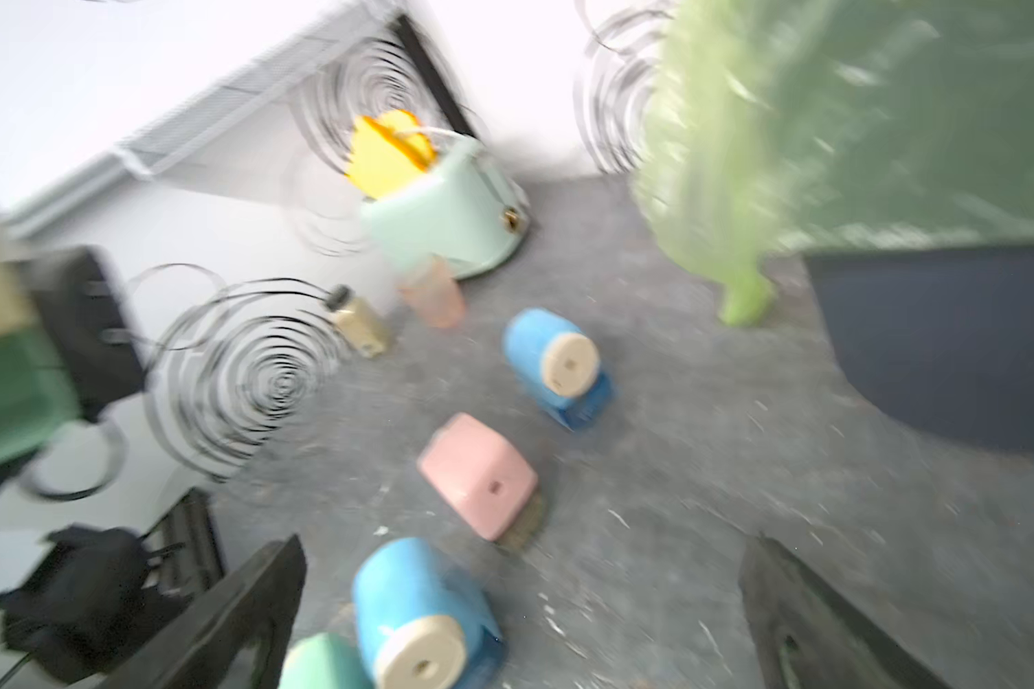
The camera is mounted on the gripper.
Q1. Length of the pink sharpener (longest side), in millimetres? No need to be exact. Reply in plain English.
A1. Probably 83 millimeters.

